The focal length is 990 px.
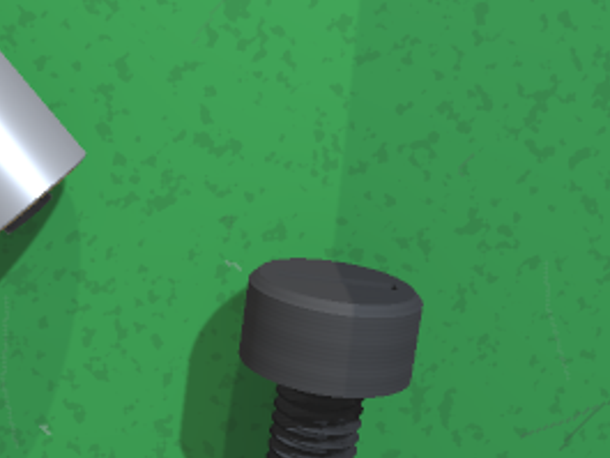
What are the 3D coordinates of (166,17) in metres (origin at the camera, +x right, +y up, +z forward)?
(-0.019, 0.029, 0.131)

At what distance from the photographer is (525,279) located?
14.4 centimetres

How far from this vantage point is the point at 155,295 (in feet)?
0.46

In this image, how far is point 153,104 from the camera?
134 millimetres

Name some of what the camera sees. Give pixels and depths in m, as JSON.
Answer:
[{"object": "bolt", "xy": [311, 449], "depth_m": 0.129}]

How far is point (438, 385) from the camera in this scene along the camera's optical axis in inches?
5.77

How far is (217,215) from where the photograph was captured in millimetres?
138

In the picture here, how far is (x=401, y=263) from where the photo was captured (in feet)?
0.47

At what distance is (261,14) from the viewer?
0.434 ft

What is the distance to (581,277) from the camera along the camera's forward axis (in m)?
0.14
